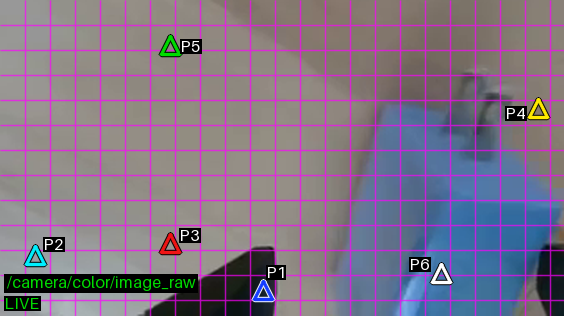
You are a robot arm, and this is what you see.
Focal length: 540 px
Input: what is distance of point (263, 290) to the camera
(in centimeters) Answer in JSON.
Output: {"value_cm": 9.9}
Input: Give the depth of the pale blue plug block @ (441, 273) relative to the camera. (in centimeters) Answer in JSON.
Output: {"value_cm": 9.7}
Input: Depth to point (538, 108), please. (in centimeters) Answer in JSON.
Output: {"value_cm": 13.7}
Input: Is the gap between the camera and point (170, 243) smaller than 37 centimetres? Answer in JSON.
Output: {"value": true}
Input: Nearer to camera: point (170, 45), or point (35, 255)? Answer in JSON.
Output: {"value": "point (170, 45)"}
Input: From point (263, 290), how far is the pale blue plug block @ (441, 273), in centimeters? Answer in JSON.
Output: {"value_cm": 3.3}
